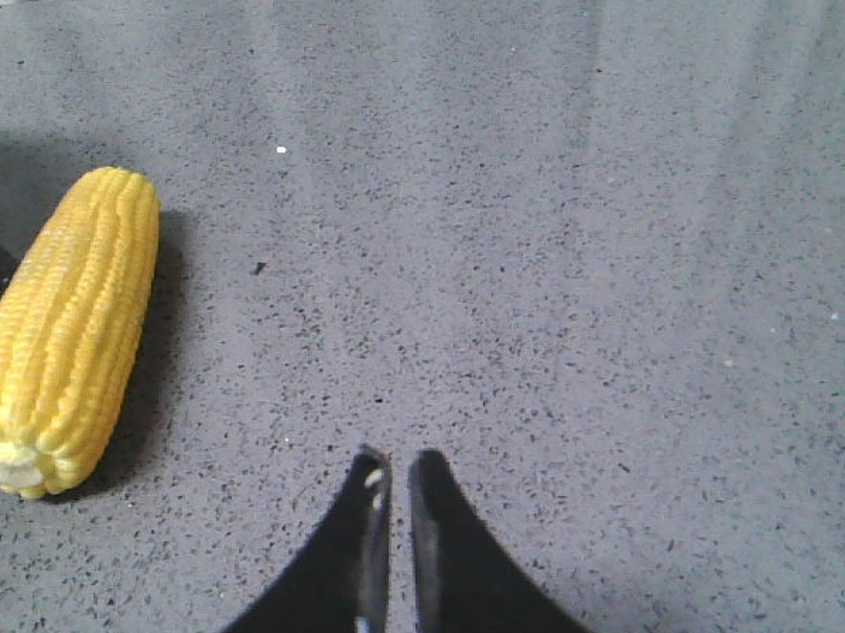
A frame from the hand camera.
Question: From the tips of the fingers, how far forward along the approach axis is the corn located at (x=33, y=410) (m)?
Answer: 0.091m.

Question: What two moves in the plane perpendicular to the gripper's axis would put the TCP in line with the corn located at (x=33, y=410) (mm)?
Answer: Left: 110mm, down: 32mm.

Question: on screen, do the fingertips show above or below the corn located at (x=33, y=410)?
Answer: Below.

